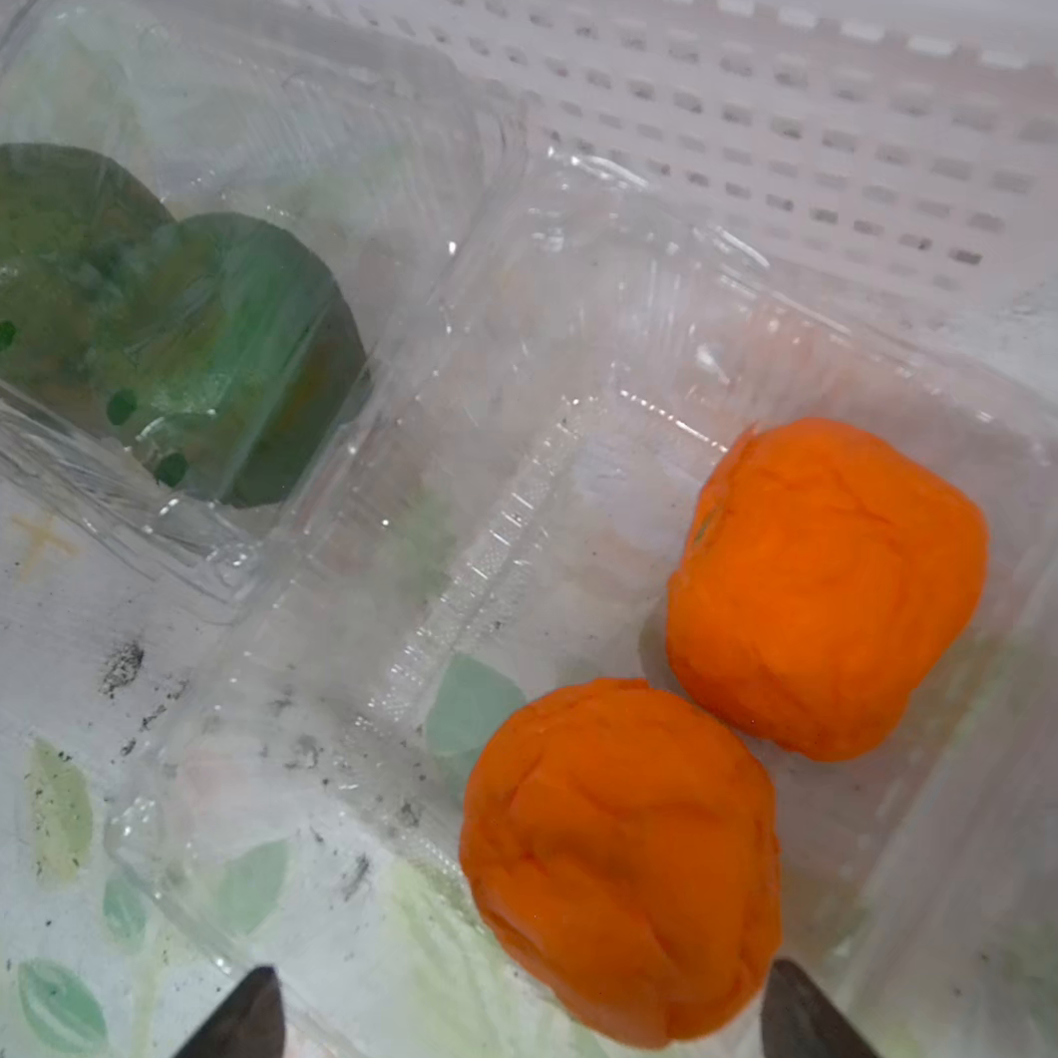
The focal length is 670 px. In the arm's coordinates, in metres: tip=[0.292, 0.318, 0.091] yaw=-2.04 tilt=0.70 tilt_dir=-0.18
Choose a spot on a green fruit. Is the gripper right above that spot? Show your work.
Green fruit: pixel (26, 216)
Spot straight below the gripper: (560, 936)
Gap right in the picture ≈ -0.132 m
Gap up in the picture ≈ 0.155 m
Picture right, in the arm's axes = (cos(yaw), sin(yaw)) = (cos(-2.04), sin(-2.04)) = (-0.452, -0.892)
Picture up, in the arm's axes = (-sin(yaw), cos(yaw)) = (0.892, -0.452)
Move = gap right × picture right + gap up × picture up = -0.132 × (-0.452, -0.892) + 0.155 × (0.892, -0.452) = (0.198, 0.048) m
New position = tip + move = (0.292, 0.318) + (0.198, 0.048) = (0.490, 0.366) m
Distance to move = √(0.198² + 0.048²) = 0.204 m
Lined up (within 0.02 m)? 0.204 ≥ 0.02, so no
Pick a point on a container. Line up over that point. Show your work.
Container: pixel (278, 117)
Spot straight below the gripper: (560, 936)
Gap right in the picture ≈ -0.109 m
Gap up in the picture ≈ 0.242 m
Picture right, in the arm's axes = (cos(yaw), sin(yaw)) = (cos(-2.04), sin(-2.04)) = (-0.452, -0.892)
Picture up, in the arm's axes = (-sin(yaw), cos(yaw)) = (0.892, -0.452)
Move = gap right × picture right + gap up × picture up = -0.109 × (-0.452, -0.892) + 0.242 × (0.892, -0.452) = (0.265, -0.012) m
New position = tip + move = (0.292, 0.318) + (0.265, -0.012) = (0.557, 0.306) m
Distance to move = √(0.265² + (-0.012)²) = 0.265 m
Lined up before the move (within 0.02 m)? 0.265 ≥ 0.02, so no
